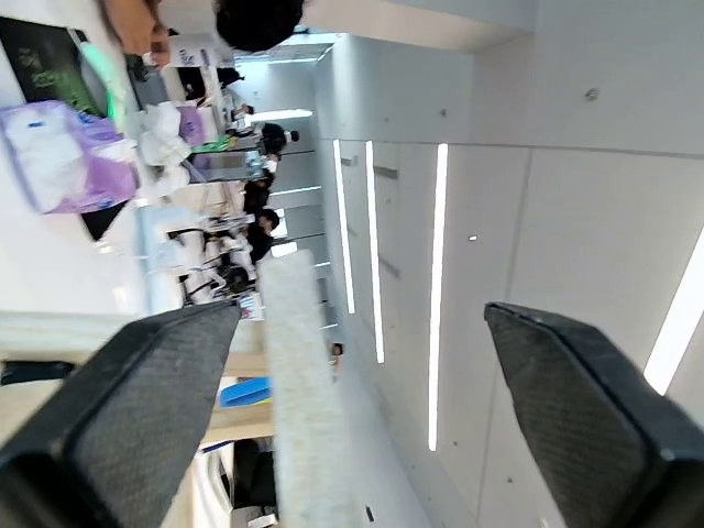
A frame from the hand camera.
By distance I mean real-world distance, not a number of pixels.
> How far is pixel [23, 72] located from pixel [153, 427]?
49.9 centimeters.
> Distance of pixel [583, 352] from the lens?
6.1 centimeters.
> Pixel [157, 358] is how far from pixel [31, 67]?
51.3 centimeters.
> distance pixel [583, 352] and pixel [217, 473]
87.1 centimeters.
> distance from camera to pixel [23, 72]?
34.5 centimeters.
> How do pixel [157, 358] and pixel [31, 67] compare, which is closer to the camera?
Pixel [157, 358].
